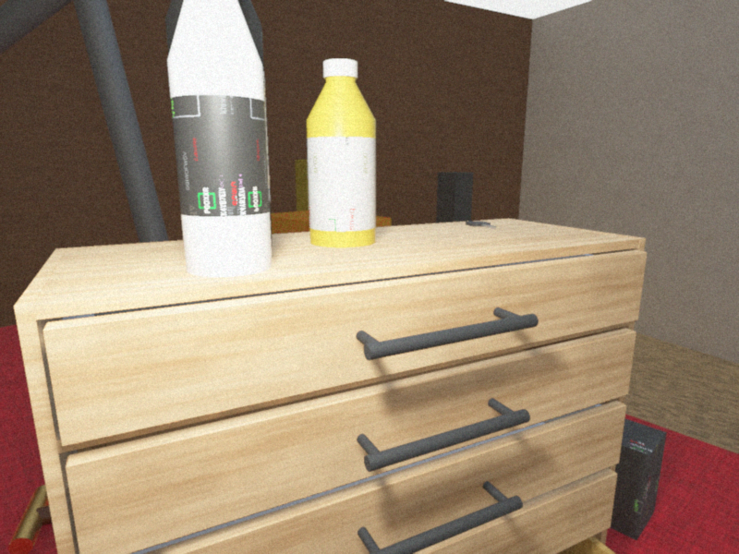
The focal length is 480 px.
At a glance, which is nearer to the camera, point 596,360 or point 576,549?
point 596,360

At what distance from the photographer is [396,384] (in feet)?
1.221

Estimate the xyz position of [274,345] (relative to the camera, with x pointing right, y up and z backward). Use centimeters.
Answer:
(-6.2, -4.5, -31.5)

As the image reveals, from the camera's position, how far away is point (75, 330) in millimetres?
261

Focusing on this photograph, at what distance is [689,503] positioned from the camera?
0.714m

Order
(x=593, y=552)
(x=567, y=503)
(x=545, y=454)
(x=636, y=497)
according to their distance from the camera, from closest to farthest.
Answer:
(x=545, y=454), (x=567, y=503), (x=593, y=552), (x=636, y=497)

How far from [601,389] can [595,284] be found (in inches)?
4.48

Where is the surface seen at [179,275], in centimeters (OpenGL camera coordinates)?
(-12.8, 0.1, -32.7)

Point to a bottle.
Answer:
(341, 162)

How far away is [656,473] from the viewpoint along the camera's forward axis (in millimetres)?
660

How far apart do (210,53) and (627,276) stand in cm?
40.8

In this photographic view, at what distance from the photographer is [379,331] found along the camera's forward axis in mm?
349

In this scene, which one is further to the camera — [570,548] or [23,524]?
[23,524]

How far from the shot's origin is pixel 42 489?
70.5cm

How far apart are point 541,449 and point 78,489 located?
380 mm

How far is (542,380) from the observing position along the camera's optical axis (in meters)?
0.440

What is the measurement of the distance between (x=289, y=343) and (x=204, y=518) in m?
0.127

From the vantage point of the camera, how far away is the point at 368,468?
331 millimetres
